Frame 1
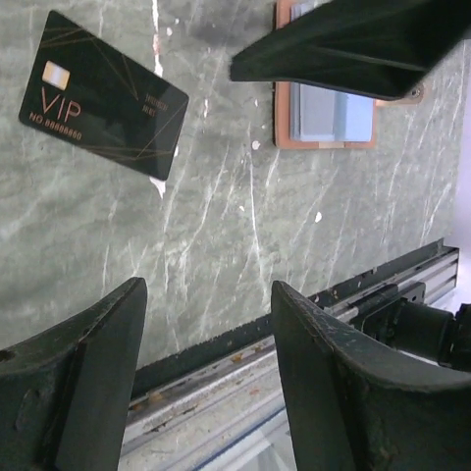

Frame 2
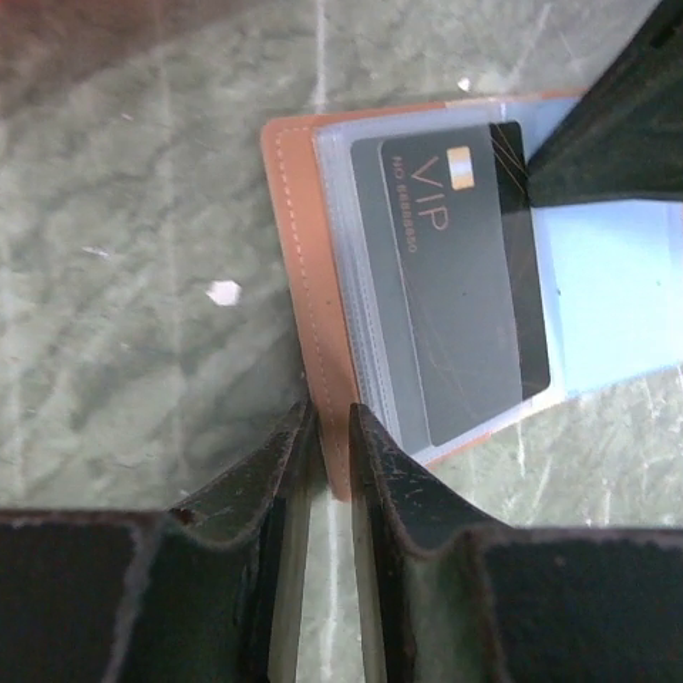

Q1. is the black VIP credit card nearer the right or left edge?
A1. right

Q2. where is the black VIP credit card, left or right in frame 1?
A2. left

